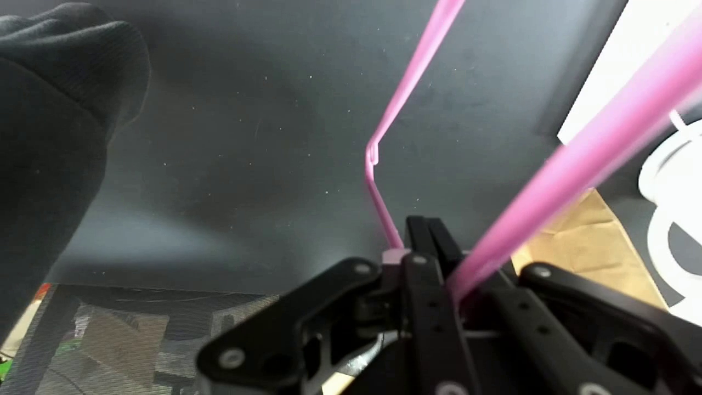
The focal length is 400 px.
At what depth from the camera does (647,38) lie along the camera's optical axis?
1.317ft

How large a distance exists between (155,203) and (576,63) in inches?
20.27

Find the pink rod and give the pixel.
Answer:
(411, 71)

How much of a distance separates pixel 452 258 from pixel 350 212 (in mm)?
406

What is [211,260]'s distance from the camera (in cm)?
57.7

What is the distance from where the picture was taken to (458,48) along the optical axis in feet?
1.351

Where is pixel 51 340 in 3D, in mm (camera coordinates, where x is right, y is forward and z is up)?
(-499, 667, -233)

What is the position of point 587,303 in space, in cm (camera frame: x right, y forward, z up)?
(6.3, 10.7, -2.8)

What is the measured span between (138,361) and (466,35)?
70.7cm

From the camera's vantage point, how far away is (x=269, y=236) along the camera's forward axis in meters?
0.556

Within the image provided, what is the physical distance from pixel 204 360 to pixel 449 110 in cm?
42.1

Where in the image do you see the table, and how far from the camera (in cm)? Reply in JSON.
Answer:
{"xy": [263, 142], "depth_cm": 46.4}

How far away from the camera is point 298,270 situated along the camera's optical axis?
0.607 metres

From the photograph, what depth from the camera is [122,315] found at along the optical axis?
0.712m

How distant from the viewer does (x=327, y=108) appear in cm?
44.3

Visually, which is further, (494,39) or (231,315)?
(231,315)

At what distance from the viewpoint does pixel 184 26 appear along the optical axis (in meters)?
0.378

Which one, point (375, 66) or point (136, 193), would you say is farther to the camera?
point (136, 193)
